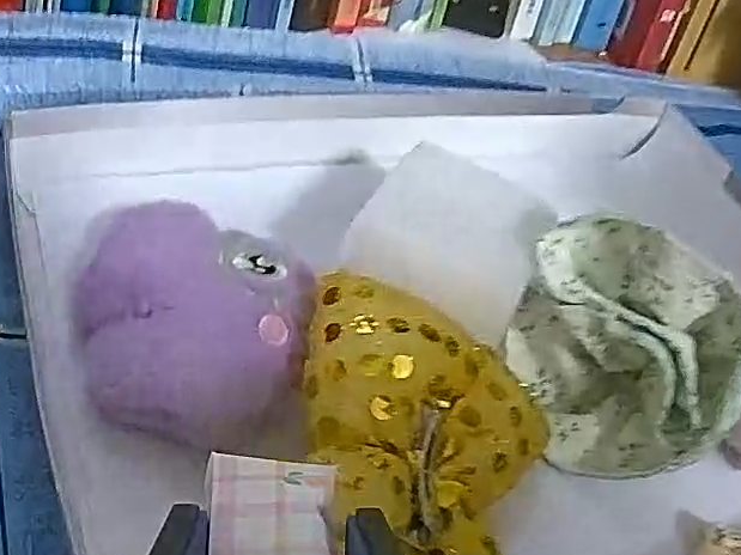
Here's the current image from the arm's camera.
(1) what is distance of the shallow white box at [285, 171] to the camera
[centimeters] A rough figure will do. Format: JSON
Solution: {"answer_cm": 33}
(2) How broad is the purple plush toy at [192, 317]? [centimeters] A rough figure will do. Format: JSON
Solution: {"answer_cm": 7}
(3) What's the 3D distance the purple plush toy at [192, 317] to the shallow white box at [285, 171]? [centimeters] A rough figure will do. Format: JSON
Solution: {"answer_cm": 10}
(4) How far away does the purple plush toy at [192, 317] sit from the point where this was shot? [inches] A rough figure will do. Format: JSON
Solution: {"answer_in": 9}
